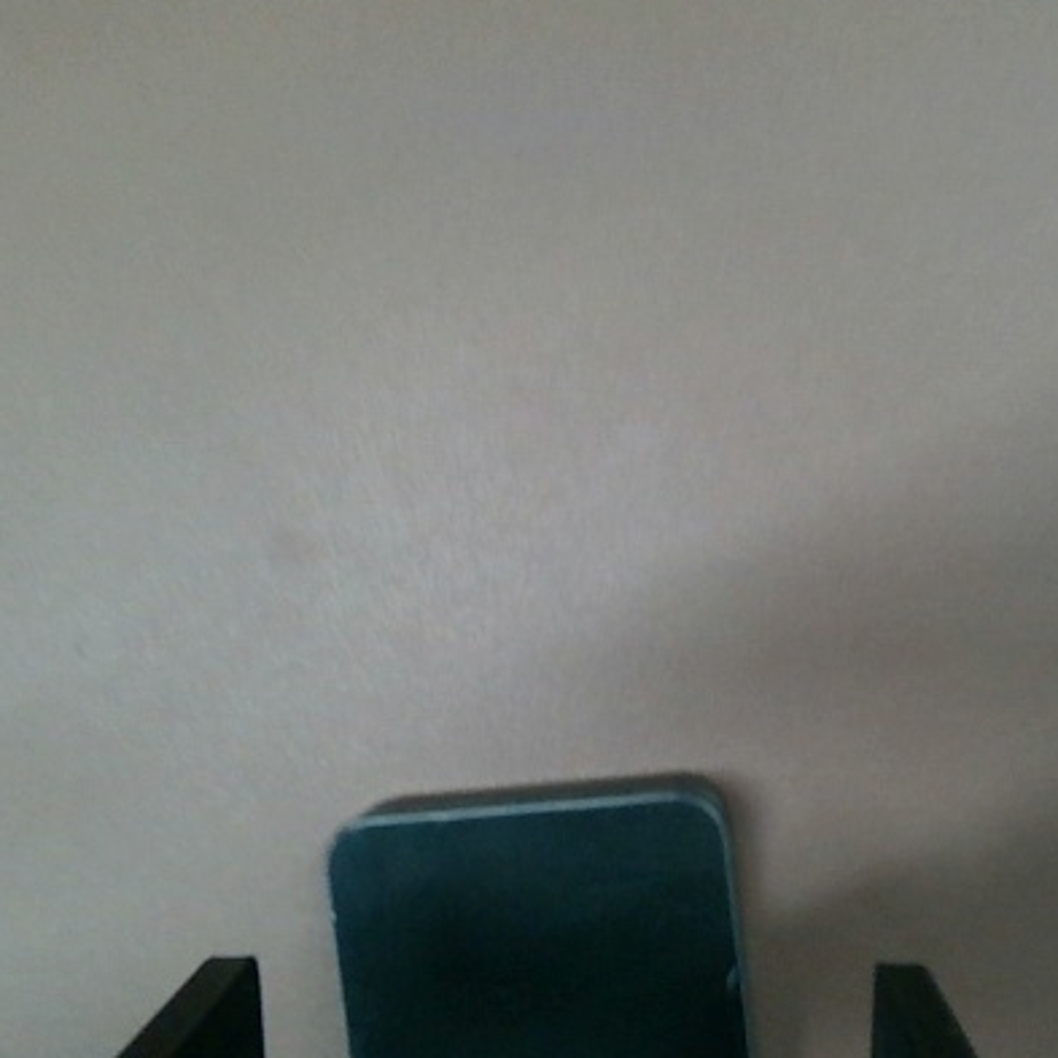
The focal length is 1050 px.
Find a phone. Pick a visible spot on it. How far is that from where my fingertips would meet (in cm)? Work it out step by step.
Where the fingertips would meet: pixel (576, 989), depth ≈ 16.4 cm
Phone: pixel (539, 940), depth ≈ 18.3 cm
Ahead = object depth - fingertip depth = 18.3 - 16.4 = 1.9 cm
Right of the fingertips ≈ -0.8 cm
Down from the fingertips ≈ -0.1 cm
Distance = √(ahead² + right² + down²) = √(1.9² + (-0.8)² + (-0.1)²) = 2.1 cm
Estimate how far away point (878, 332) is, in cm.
18.7
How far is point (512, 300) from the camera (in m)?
0.196
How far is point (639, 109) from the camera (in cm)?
19.2
